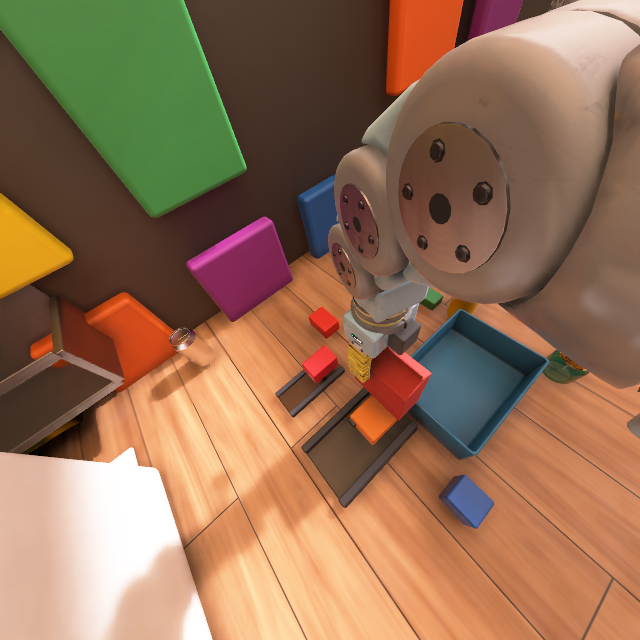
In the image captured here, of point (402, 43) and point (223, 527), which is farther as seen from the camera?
point (402, 43)

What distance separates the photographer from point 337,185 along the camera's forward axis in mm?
146

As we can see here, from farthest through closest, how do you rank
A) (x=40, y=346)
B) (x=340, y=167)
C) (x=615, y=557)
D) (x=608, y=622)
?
(x=40, y=346)
(x=615, y=557)
(x=608, y=622)
(x=340, y=167)

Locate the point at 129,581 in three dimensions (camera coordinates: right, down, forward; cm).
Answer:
(-25.2, 34.6, 32.1)

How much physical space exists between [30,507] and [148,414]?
0.334 metres

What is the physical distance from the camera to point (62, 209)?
1.391ft

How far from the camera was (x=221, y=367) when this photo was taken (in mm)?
649

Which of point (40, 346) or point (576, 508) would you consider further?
point (40, 346)

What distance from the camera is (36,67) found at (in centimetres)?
30.5

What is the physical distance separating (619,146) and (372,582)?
55.7cm

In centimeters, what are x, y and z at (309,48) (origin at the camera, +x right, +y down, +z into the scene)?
(-2.2, -58.0, 52.0)

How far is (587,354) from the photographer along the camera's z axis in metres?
0.060

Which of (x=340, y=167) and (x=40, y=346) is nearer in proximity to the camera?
(x=340, y=167)

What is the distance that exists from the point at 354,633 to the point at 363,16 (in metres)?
1.162

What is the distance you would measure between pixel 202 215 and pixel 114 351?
1.184 feet

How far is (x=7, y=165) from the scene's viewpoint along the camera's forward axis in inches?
14.28

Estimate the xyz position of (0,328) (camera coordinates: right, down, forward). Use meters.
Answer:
(-0.601, 0.016, 0.457)

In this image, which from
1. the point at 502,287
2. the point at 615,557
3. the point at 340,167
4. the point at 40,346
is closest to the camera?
the point at 502,287

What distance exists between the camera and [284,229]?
0.744m

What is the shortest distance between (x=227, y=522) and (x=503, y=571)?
0.458 m

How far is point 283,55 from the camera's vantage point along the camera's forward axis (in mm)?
498

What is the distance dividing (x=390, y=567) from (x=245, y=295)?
650 mm

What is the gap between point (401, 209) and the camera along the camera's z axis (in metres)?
0.098
